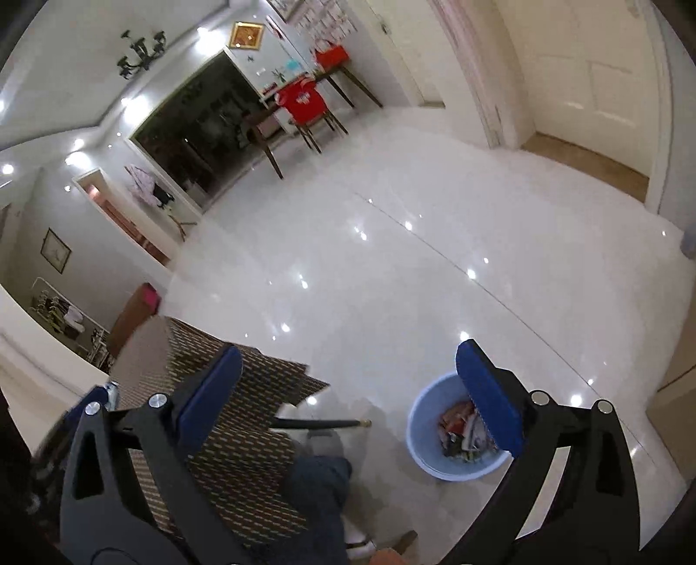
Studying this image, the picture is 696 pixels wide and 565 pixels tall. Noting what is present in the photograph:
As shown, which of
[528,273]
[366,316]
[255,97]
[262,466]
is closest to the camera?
[262,466]

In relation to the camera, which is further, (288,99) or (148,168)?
(148,168)

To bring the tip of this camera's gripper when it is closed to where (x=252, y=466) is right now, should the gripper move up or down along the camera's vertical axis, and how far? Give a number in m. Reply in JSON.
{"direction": "down", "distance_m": 0.180}

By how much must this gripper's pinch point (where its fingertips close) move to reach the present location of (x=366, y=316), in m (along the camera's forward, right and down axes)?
(0.933, 0.069, 0.152)

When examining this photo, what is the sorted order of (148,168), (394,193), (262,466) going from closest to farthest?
(262,466)
(394,193)
(148,168)

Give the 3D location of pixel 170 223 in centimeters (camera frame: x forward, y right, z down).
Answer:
(379.7, -303.3, -78.4)

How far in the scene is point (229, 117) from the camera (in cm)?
392.4

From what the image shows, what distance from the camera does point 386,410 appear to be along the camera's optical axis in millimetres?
775

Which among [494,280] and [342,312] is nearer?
[494,280]

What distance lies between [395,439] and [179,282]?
289.7cm

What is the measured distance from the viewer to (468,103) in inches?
44.69

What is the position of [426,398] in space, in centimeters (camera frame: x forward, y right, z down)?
(51.0, 16.4, 27.5)

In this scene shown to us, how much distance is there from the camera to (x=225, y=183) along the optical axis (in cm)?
433.1

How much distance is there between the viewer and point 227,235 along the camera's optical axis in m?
2.575

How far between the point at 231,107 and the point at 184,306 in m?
3.678

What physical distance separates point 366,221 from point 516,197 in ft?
2.602

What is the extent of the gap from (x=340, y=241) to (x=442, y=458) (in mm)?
1171

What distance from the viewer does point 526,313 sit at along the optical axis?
71.4cm

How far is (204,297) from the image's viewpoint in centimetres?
201.3

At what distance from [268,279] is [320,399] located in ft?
2.968

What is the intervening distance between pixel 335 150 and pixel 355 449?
244.0cm

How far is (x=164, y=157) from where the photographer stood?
12.284 feet

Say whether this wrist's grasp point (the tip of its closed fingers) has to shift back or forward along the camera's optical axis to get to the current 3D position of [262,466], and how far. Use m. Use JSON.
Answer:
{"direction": "forward", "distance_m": 0.103}

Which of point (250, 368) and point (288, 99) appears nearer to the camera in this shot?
point (250, 368)

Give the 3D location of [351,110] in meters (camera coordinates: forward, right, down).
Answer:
(3.214, 0.039, -2.171)

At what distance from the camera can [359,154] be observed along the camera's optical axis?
2.067m

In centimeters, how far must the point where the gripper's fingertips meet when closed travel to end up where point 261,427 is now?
28.1
